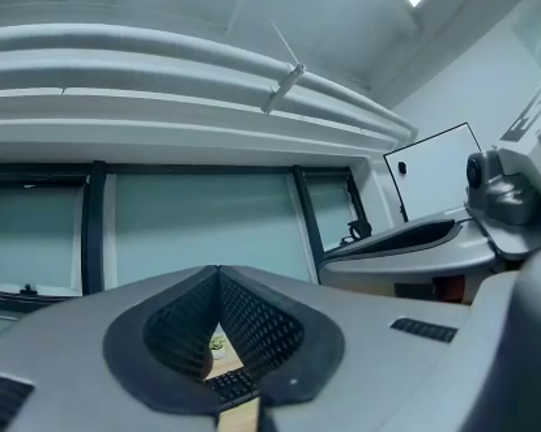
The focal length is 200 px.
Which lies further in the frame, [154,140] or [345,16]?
[345,16]

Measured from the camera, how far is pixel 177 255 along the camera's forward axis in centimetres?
120.1

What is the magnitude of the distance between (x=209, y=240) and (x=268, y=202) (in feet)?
1.92

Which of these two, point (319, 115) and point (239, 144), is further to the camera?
point (319, 115)

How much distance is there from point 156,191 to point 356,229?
1.84 meters

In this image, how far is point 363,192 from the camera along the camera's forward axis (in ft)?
7.07

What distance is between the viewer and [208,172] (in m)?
1.40

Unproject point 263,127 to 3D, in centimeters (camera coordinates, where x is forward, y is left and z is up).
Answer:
(133.8, 3.5, 64.0)

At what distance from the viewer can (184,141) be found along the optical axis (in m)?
1.01

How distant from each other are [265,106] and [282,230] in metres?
0.98

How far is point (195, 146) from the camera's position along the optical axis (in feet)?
3.47

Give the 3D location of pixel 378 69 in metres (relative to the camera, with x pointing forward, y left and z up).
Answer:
(2.420, -1.791, 2.087)

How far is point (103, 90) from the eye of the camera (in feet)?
2.10

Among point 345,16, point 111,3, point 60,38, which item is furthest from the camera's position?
point 345,16

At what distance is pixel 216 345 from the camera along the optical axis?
67.7 centimetres

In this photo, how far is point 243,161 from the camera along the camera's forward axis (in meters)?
1.46

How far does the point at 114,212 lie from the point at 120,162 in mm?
333

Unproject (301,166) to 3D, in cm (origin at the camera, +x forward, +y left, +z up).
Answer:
(185.5, -30.1, 46.0)

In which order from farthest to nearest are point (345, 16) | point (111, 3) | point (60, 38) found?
point (345, 16)
point (111, 3)
point (60, 38)

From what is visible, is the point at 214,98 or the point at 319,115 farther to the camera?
the point at 319,115

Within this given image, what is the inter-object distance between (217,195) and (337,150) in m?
1.23

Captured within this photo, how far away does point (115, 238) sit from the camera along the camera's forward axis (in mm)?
998

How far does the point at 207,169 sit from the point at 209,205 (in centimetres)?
27.9
